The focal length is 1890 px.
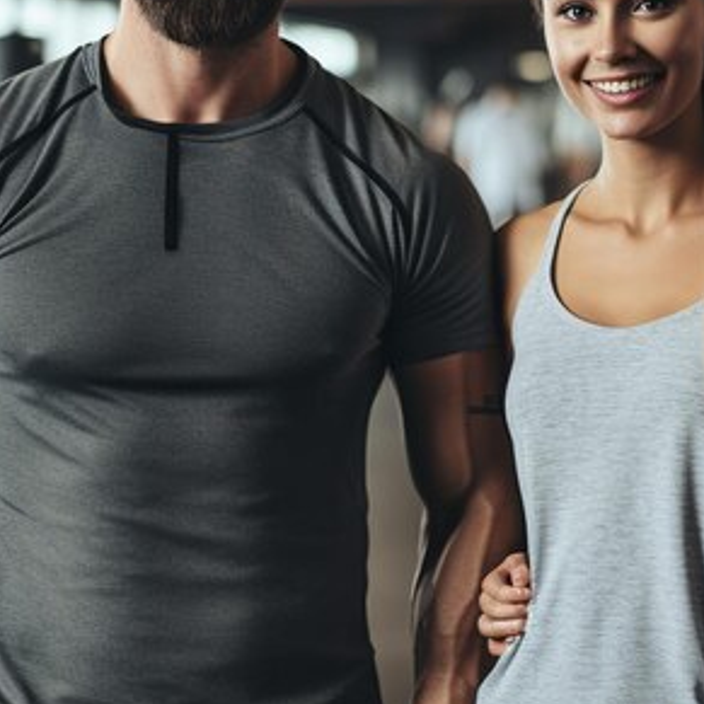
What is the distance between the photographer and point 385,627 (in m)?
4.87

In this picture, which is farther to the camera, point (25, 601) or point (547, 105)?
point (547, 105)

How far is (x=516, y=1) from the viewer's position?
595 inches

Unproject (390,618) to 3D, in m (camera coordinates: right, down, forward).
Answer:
(0.10, 0.70, 4.98)

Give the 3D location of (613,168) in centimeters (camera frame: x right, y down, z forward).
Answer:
(21, -15, 149)

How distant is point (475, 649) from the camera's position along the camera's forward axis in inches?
59.4

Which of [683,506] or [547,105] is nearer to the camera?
[683,506]

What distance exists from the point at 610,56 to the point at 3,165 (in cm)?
46

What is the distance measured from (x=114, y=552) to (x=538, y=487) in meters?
0.32

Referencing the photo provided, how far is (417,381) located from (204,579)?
9.3 inches

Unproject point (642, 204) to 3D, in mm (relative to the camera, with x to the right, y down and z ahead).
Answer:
(227, -115, 1475)

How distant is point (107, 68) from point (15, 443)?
298 mm

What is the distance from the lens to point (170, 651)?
1.38m

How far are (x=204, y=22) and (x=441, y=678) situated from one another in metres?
0.55

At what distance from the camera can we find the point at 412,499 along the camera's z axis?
6.82 meters

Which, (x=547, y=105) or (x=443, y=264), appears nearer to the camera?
(x=443, y=264)

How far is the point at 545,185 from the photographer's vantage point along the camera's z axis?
1838 centimetres

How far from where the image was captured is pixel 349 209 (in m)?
1.41

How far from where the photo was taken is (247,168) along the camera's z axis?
1409 mm

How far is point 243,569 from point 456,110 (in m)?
16.2

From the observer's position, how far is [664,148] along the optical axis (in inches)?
57.5
